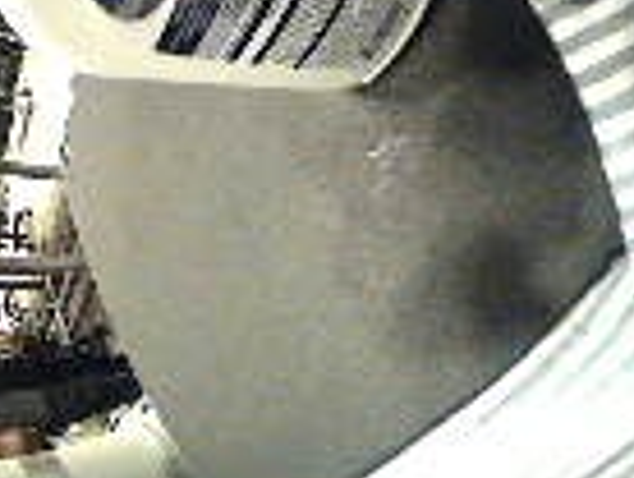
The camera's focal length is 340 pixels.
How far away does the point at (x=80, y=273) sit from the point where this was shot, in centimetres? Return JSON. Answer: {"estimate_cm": 211}
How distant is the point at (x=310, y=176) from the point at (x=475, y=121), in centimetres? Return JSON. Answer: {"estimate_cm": 8}
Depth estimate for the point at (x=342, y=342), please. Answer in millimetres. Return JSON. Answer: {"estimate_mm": 168}
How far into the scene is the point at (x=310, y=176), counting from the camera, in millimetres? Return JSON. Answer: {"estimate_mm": 168}
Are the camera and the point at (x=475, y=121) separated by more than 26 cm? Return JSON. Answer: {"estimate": false}
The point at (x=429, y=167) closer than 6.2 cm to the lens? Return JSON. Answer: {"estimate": false}
